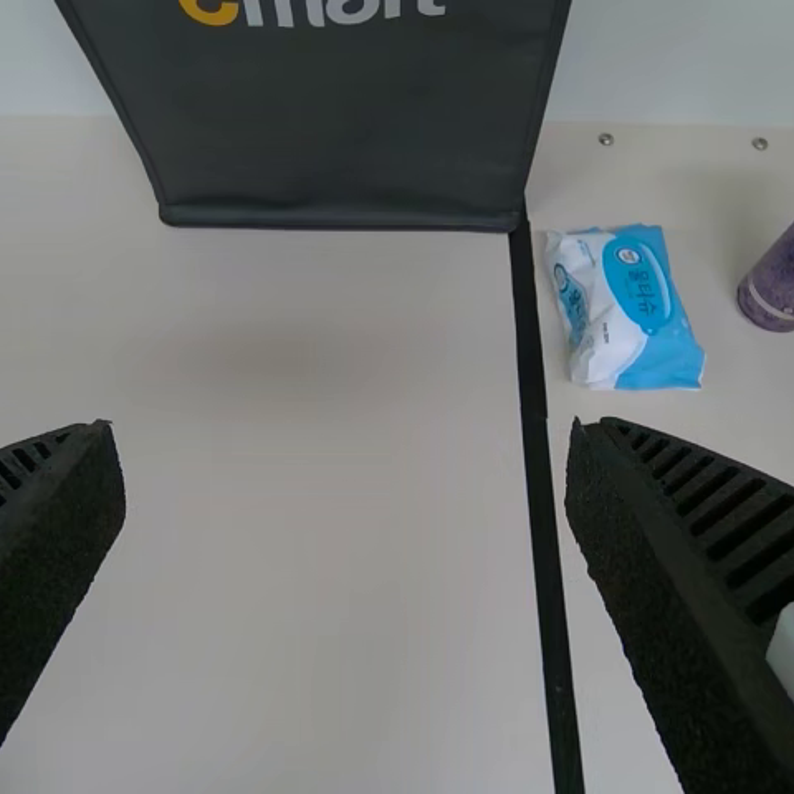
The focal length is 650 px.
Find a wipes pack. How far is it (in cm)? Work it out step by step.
Pixel: (629, 313)
Edges: (603, 228), (642, 389)
Apparent size = √((642 - 603)² + (389 - 228)²) = 166 px
Physical size ≈ 12.3 cm
Depth = focal length × physical size / apparent size = 650 × 12.3 / 166 = 48.2 cm
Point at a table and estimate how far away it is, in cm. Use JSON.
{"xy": [308, 627], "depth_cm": 40.6}
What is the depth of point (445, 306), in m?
0.509
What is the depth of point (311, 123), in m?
0.451
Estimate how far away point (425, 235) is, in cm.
53.9
